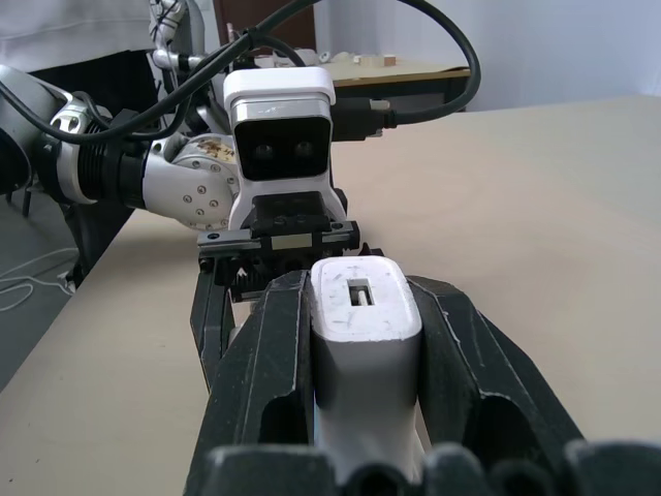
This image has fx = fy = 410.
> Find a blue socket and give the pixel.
I don't see a blue socket.
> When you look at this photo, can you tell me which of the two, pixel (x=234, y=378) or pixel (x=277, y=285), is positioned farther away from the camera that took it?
pixel (x=277, y=285)
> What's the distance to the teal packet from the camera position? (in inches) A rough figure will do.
I don't see the teal packet anywhere in the frame.
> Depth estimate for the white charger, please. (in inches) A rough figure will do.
approx. 3 inches
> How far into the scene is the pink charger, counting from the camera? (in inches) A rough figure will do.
I can't answer that: there isn't a pink charger in the photo.
